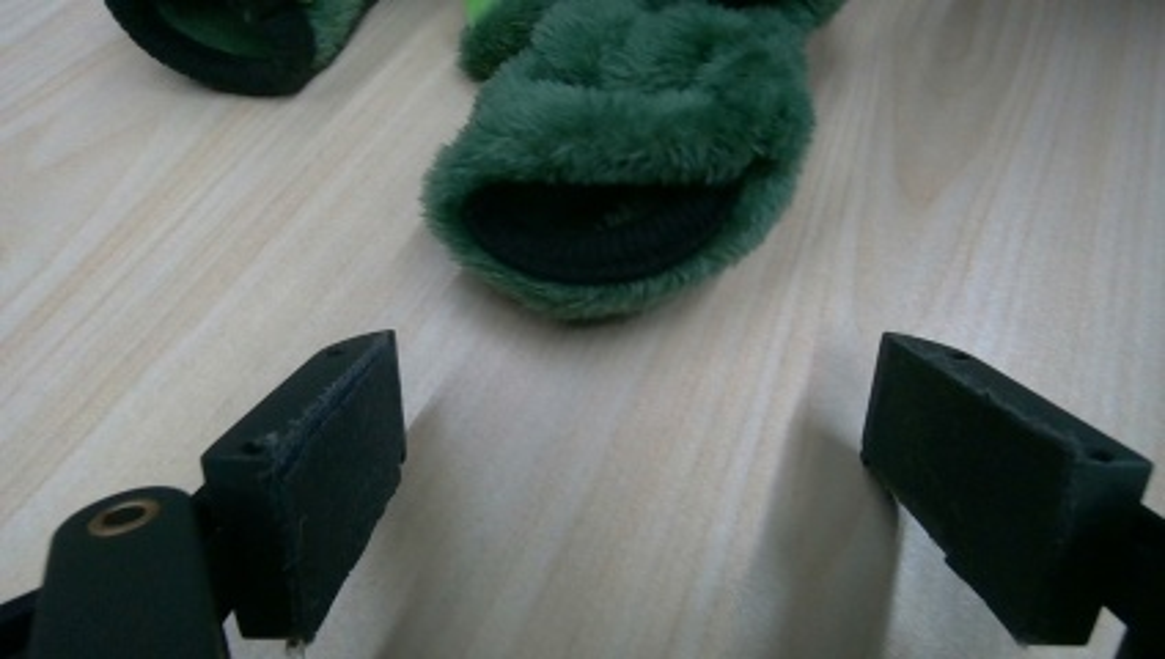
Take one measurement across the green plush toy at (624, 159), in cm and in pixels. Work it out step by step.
Real size ≈ 6.2 cm
Edge pixels: (438, 159), (800, 159)
Apparent size = 800 - 438 = 362 px
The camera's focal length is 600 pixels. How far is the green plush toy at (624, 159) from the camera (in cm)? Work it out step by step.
Distance = focal length * real size / apparent size = 600 * 6.2 / 362 = 10.3 cm
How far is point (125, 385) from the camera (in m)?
0.109
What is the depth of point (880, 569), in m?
0.095
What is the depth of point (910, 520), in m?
0.098
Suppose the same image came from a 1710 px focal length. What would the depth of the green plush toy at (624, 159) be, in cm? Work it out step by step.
Distance = focal length * real size / apparent size = 1710 * 6.2 / 362 = 29.3 cm
